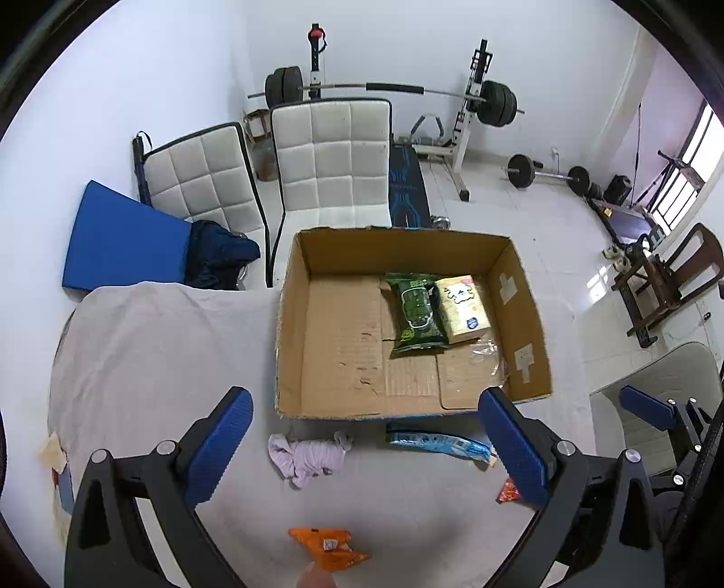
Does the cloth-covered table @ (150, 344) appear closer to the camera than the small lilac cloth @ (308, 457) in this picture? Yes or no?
no
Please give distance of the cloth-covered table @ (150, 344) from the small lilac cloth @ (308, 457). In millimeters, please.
Around 348 millimeters, point to point.
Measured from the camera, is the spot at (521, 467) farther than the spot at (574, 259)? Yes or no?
no
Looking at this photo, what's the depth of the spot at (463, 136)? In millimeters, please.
Roughly 1520 millimeters.
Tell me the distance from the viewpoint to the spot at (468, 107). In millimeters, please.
It's roughly 1319 millimeters from the lens.
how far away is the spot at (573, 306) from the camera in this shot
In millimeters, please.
I'd estimate 1291 millimeters.
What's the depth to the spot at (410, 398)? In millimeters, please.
Close to 370 millimeters.
